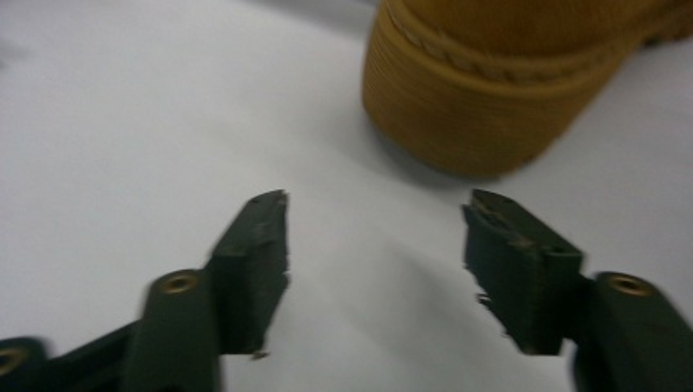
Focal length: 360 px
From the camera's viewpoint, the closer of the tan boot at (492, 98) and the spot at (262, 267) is the spot at (262, 267).
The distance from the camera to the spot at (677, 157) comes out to 0.15 meters.
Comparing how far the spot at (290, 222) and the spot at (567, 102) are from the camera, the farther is the spot at (290, 222).
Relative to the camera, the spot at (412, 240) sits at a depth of 0.13 meters.
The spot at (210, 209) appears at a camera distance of 0.14 meters.
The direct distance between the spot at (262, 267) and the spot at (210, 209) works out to 0.08 meters.
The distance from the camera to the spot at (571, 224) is 0.13 meters.
